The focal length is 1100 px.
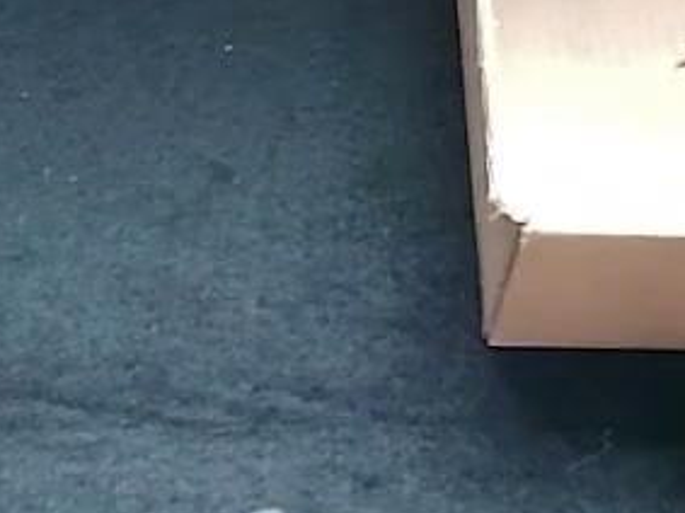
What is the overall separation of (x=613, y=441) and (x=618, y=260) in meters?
0.035

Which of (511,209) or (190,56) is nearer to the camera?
(511,209)

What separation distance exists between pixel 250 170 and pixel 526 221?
0.069m

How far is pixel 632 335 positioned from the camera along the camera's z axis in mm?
190

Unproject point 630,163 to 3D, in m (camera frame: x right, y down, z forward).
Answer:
(0.058, -0.019, 0.224)

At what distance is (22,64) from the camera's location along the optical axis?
0.739 ft

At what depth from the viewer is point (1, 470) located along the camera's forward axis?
173 millimetres

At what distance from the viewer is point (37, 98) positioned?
220 mm

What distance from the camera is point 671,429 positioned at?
0.619 feet

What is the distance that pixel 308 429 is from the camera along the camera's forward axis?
7.18 inches

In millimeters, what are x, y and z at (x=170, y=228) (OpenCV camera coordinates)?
(-32, -5, 205)

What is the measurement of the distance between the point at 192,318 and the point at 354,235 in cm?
3.5

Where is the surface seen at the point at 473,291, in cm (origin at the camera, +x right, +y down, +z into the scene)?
(2.4, 0.6, 20.3)

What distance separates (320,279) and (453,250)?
2.6 cm

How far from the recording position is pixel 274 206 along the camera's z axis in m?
0.210

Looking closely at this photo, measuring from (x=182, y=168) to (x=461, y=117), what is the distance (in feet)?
0.191

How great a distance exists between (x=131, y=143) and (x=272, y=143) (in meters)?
0.027

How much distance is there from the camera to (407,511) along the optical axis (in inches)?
6.89

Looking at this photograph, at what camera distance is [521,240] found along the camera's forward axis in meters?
0.166
